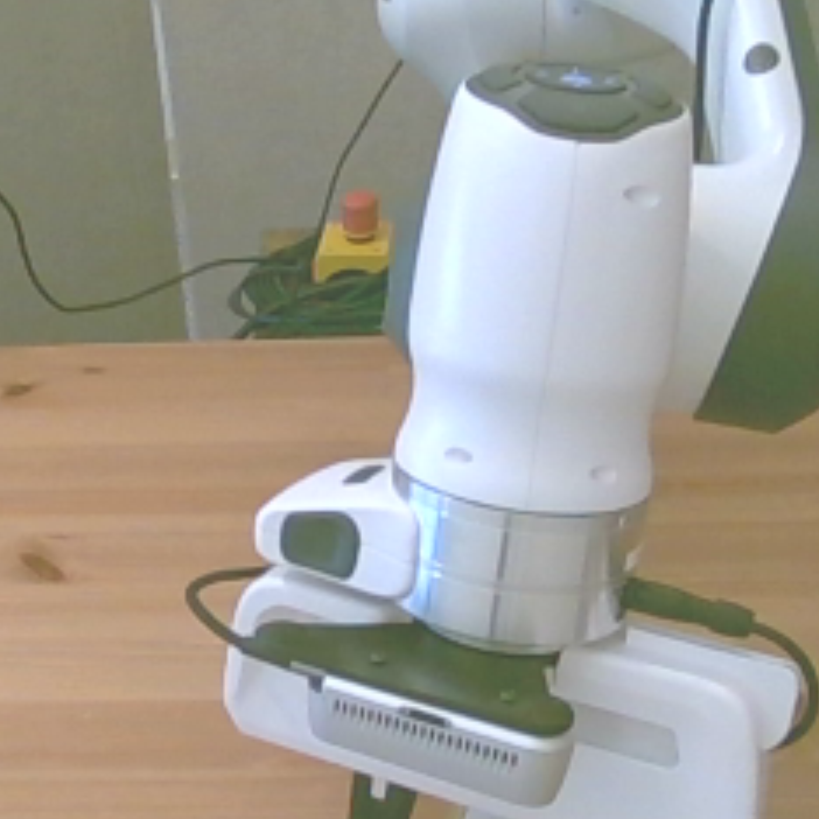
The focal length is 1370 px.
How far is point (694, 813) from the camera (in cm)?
45.4
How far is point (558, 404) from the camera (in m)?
0.420
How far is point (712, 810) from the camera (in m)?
0.451
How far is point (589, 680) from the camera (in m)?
0.459
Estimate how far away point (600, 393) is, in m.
0.420
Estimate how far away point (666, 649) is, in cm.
45.5
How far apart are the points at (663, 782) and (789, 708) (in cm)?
4.8
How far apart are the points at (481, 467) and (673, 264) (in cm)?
8.6
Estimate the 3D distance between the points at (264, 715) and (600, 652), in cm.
13.6
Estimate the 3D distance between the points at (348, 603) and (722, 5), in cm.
29.4
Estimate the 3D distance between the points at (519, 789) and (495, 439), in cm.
13.4
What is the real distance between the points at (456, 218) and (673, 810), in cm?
20.9
